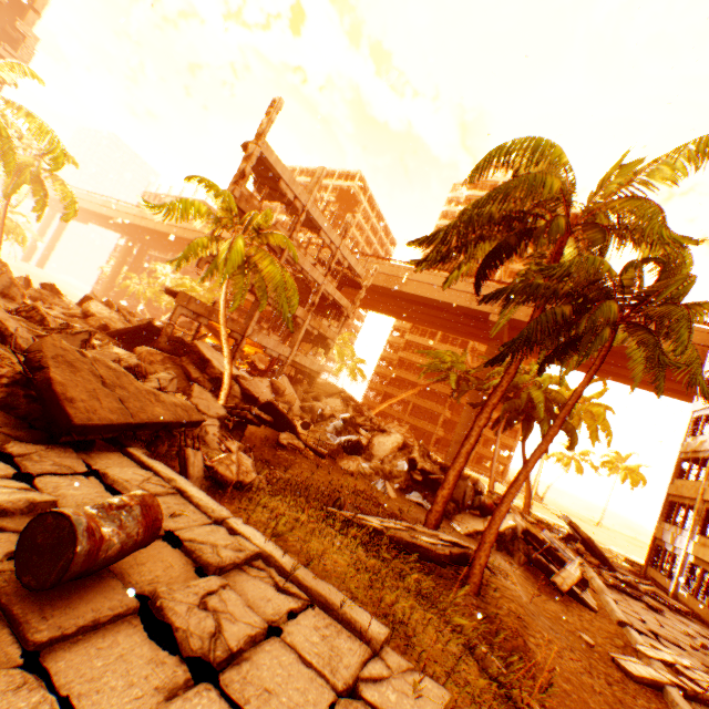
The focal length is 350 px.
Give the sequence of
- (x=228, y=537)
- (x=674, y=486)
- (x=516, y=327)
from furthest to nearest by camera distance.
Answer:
(x=516, y=327)
(x=674, y=486)
(x=228, y=537)

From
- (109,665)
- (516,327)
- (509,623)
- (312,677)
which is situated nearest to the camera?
(109,665)

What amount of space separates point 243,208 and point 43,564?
63.1 ft

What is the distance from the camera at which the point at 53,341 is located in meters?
6.05

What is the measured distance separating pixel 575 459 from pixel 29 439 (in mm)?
66758

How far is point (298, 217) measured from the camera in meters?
22.8

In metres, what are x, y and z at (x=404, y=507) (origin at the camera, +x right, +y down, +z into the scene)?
(1.83, 5.58, 12.88)

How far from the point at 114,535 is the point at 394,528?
755 centimetres

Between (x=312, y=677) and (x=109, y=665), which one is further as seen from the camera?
(x=312, y=677)

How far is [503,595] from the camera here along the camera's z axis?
27.6 feet

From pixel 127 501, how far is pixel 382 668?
2966mm

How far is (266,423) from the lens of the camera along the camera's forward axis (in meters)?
15.3

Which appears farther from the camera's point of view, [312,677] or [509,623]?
[509,623]

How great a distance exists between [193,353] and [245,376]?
18.3ft

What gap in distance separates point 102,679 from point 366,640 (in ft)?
8.25

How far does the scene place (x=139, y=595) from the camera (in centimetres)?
312

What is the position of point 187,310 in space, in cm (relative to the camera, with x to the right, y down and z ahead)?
(-855, -225, 1819)

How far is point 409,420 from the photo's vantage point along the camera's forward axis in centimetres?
5303

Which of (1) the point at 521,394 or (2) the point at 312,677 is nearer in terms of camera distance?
(2) the point at 312,677

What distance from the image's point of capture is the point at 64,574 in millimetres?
2545

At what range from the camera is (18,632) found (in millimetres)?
2395

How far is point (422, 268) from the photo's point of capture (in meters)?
12.3

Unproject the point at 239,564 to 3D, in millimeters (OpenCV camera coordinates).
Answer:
(-1348, 2468, 4168)
